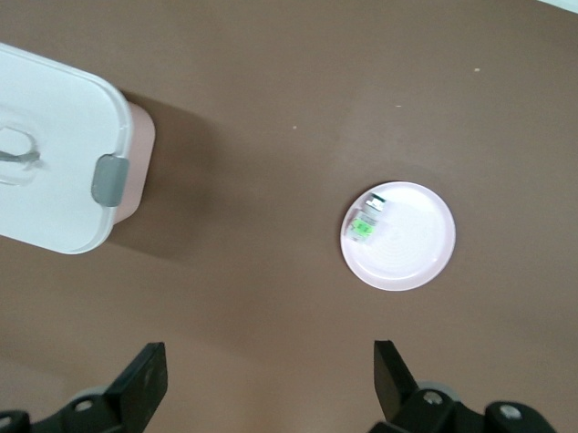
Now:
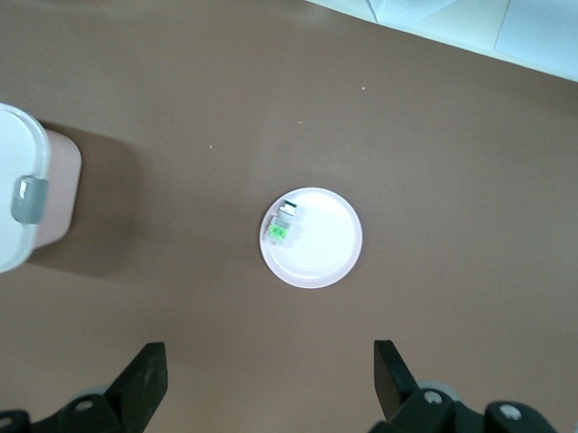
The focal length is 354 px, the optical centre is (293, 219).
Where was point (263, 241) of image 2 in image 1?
[344, 236]
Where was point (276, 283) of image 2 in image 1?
[352, 281]
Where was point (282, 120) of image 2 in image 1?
[377, 102]
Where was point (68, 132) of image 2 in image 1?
[142, 102]
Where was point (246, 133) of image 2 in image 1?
[335, 115]
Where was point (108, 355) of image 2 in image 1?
[172, 336]
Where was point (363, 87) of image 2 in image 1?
[476, 69]
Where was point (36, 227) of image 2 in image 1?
[115, 209]
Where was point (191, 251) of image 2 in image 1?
[265, 239]
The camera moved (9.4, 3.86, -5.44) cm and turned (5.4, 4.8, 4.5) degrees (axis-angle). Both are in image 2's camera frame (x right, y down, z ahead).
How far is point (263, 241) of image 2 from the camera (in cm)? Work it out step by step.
In image 1: (344, 236)
Lens distortion: small
Corrected for the turn = (344, 236) rotated by (-5.4, -4.8, -4.5) degrees = (317, 266)
Shift in x = 317 - 263 = 54 px
Pixels from centre = 317 - 293 = 24 px
Depth = (focal length × move right - pixels from centre × move ahead) / shift = (354 × 9.4 - 24 × (-5.44)) / 54 = (3327.6 - (-130.56)) / 54 = 3458.16 / 54 = 64.0 cm
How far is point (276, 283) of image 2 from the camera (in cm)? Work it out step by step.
In image 1: (352, 281)
Lens distortion: small
Corrected for the turn = (352, 281) rotated by (-5.4, -4.8, -4.5) degrees = (329, 311)
Shift in x = 329 - 276 = 53 px
Pixels from centre = 329 - 293 = 36 px
Depth = (focal length × move right - pixels from centre × move ahead) / shift = (354 × 9.4 - 36 × (-5.44)) / 53 = (3327.6 - (-195.84)) / 53 = 3523.44 / 53 = 66.5 cm
